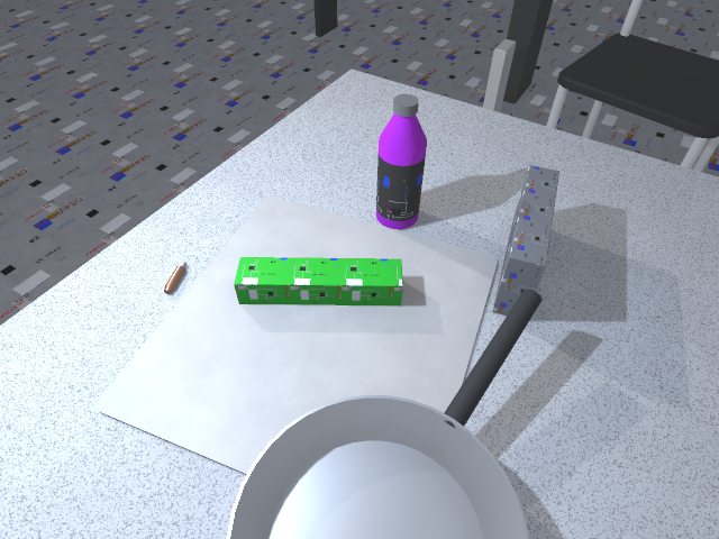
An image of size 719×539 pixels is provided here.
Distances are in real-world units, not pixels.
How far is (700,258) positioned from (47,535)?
807 millimetres

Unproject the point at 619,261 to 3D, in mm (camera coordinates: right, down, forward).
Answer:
(347, -11, 681)

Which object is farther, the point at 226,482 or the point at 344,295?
the point at 344,295

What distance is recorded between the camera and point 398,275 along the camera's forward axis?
0.606m

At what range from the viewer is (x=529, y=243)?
565mm

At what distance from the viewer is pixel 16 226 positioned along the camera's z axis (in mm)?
1671

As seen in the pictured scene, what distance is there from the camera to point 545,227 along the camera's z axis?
1.911 feet

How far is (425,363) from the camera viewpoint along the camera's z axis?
22.33 inches

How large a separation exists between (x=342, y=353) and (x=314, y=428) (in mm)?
112

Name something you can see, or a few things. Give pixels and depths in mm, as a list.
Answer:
- box [319, 281]: 599 mm
- bottle [400, 165]: 638 mm
- plug [175, 279]: 640 mm

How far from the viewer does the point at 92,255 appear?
1582mm

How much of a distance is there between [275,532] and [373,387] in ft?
0.554

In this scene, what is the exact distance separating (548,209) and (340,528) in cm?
41.4

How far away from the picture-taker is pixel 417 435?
19.33 inches

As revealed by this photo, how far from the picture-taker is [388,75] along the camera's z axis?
7.860ft

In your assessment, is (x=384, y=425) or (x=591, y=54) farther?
(x=591, y=54)

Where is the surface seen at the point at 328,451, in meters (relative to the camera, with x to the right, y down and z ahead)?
(-0.030, 0.176, 0.494)

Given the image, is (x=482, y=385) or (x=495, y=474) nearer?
(x=495, y=474)
